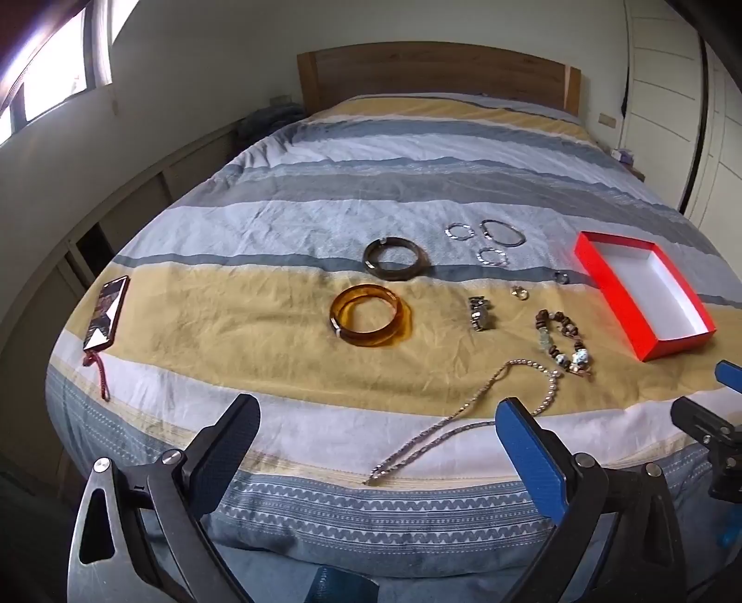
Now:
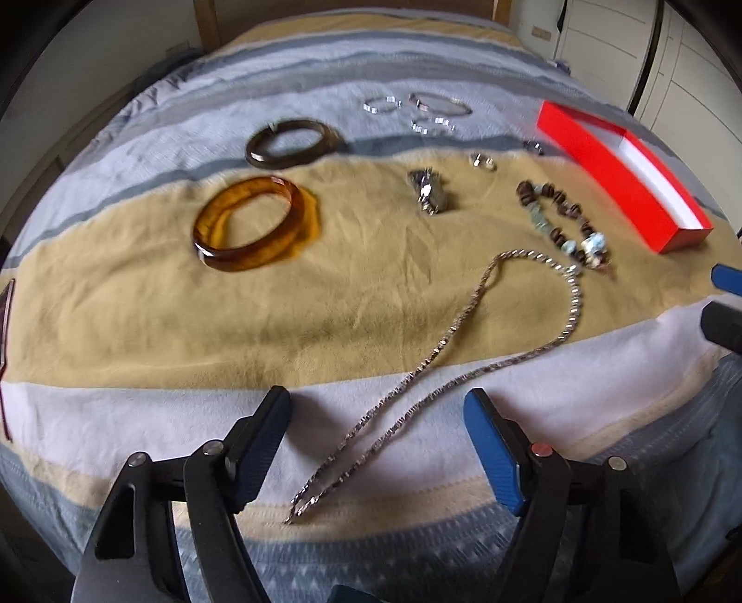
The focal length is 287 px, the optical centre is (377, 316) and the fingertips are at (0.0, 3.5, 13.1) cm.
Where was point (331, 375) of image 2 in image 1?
[406, 410]
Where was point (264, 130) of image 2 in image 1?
[375, 241]
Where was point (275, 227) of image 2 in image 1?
[385, 326]
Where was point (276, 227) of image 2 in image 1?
[385, 326]
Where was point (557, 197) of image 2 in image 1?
[564, 321]
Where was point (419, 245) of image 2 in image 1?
[465, 351]
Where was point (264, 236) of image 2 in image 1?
[378, 329]
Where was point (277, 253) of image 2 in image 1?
[384, 341]
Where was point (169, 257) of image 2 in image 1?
[310, 324]
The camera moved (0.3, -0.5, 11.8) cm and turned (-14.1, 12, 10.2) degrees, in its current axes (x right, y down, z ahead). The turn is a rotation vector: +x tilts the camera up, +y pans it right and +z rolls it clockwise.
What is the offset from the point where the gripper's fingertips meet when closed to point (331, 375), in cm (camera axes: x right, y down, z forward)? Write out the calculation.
Same point in image 1: (406, 410)
Lens distortion: too large to triangulate
Depth: about 11.6 cm
Right of the camera = (x - centre x) * depth / focal length = (331 - 377) * 11.6 / 287 = -1.9 cm
Down from the camera = (y - centre y) * depth / focal length = (375 - 316) * 11.6 / 287 = 2.4 cm
From the fingertips = (right, down, depth) - fingertips = (-1.9, 2.4, 11.6) - (0.0, 3.5, 13.1) = (-1.9, -1.1, -1.5) cm
Between the fingers? maybe
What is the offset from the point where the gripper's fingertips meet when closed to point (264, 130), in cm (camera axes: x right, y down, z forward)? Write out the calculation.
Same point in image 1: (375, 241)
Lens distortion: too large to triangulate
Depth: about 20.3 cm
Right of the camera: about -10.2 cm
Down from the camera: about -16.7 cm
From the fingertips = (right, down, depth) - fingertips = (-10.2, -16.7, 20.3) - (0.0, 3.5, 13.1) = (-10.2, -20.2, 7.2) cm
Between the fingers? no
